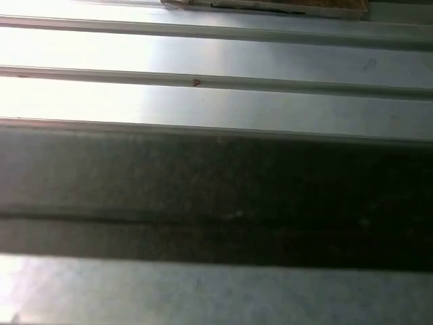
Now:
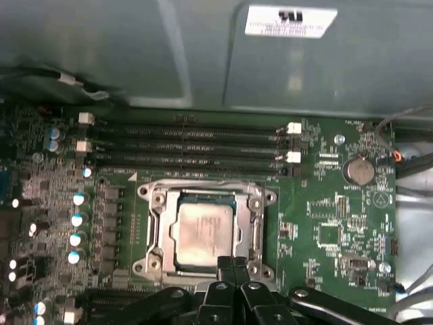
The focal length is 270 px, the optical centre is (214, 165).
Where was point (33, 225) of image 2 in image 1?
out of view
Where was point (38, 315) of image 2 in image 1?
out of view
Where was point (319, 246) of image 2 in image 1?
out of view
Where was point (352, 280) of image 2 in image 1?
out of view
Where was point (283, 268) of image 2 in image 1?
out of view
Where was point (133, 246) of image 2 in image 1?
out of view
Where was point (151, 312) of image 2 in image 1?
on the gripper
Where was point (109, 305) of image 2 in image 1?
out of view
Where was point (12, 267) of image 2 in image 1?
out of view
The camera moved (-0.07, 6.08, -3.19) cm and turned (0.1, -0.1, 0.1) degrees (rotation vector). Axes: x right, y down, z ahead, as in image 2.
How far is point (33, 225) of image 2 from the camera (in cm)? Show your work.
Match in image 1: out of view, so can't triangulate
Depth by eye ≈ 18.5 cm
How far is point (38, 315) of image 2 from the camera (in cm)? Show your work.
Match in image 1: out of view, so can't triangulate
Depth by eye ≈ 18.4 cm
